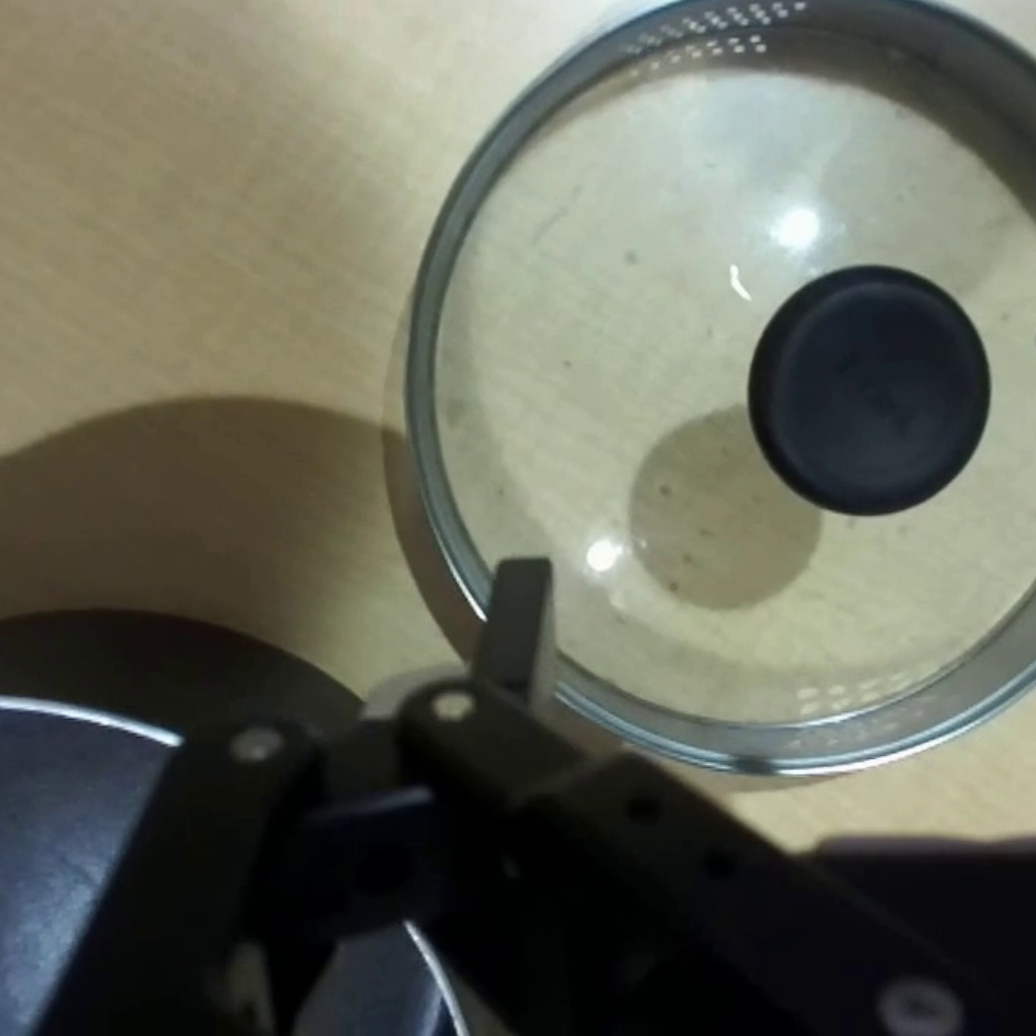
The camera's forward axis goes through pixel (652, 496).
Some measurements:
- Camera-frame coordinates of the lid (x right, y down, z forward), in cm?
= (3.0, -2.4, 24.8)
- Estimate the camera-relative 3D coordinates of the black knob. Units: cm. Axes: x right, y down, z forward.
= (4.8, -3.0, 24.9)
